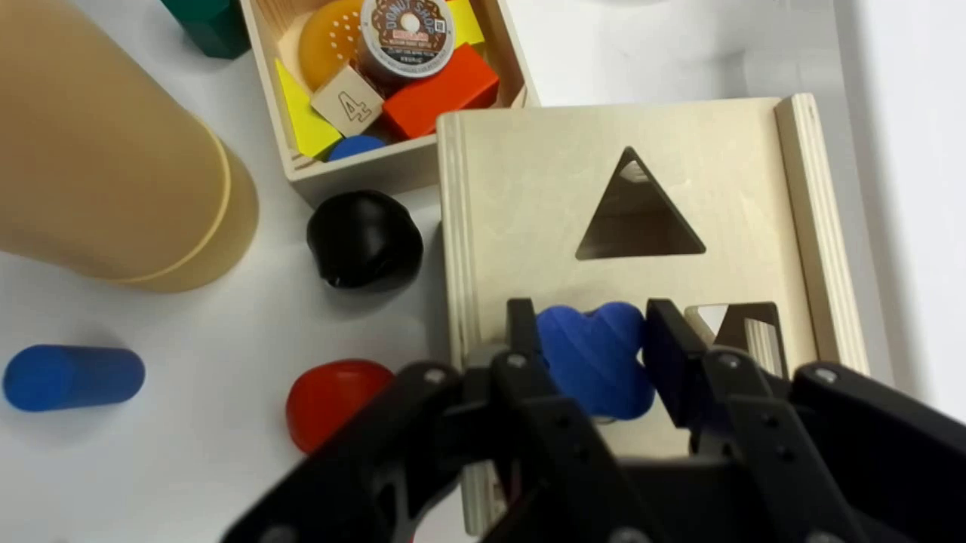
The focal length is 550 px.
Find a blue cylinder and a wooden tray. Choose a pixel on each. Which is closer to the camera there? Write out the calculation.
Blue cylinder: pixel (74, 378), depth ≈ 24.8 cm
Wooden tray: pixel (392, 170), depth ≈ 29.6 cm
Compare the depths: 24.8 < 29.6
Closer: blue cylinder
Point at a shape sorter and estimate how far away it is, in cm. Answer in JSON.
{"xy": [528, 241], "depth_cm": 19.0}
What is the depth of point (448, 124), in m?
0.196
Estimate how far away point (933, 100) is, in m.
0.235
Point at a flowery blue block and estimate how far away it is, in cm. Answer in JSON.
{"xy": [597, 365], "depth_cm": 16.2}
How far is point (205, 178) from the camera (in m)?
0.257
